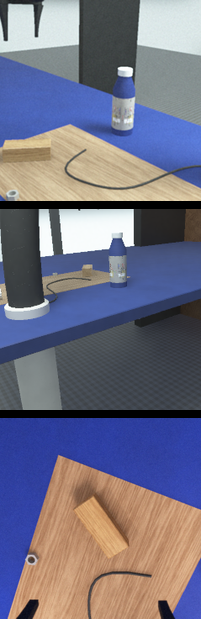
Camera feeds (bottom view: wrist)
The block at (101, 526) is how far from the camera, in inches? That's 13.1in.
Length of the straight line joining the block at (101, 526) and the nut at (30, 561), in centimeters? It's about 12.8cm.
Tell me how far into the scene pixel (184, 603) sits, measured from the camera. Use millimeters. It's roughly 385mm from the lens.
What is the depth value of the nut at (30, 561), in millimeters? 383mm.
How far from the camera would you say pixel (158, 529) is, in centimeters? Its depth is about 35.8cm.
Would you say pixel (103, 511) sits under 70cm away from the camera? Yes
